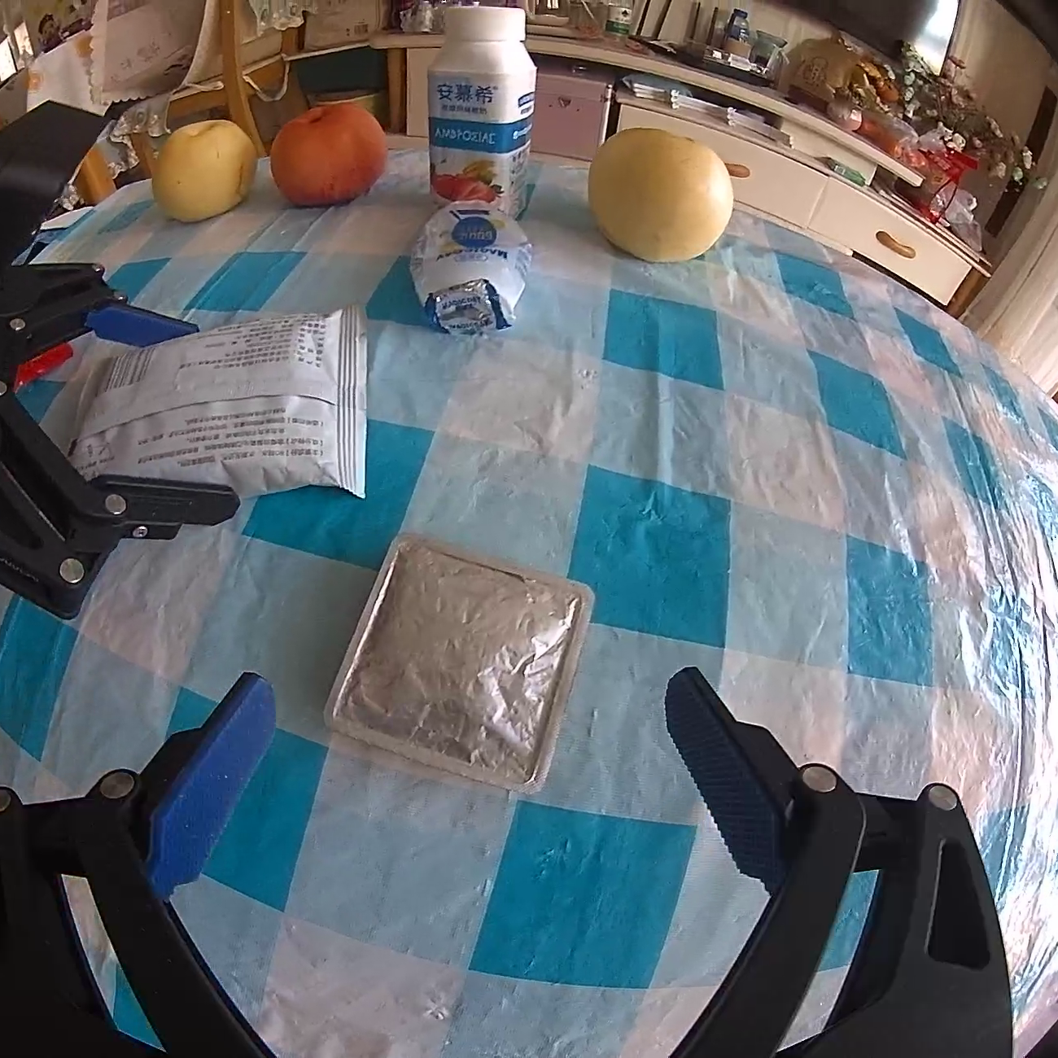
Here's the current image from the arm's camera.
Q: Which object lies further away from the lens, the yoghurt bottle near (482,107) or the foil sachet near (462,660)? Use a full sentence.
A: Looking at the yoghurt bottle near (482,107) and the foil sachet near (462,660), the one further back is the yoghurt bottle.
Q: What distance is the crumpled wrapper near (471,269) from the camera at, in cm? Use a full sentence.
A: From where the picture was taken, the crumpled wrapper near (471,269) is about 19.1 cm away.
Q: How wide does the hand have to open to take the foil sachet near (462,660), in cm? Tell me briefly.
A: The foil sachet near (462,660) measures 6.3 cm across.
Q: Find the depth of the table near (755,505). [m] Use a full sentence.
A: In camera coordinates, the table near (755,505) has a depth of 0.168 m.
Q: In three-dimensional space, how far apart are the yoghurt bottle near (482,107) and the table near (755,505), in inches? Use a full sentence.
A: The distance separating the yoghurt bottle near (482,107) and the table near (755,505) is roughly 8.7 in.
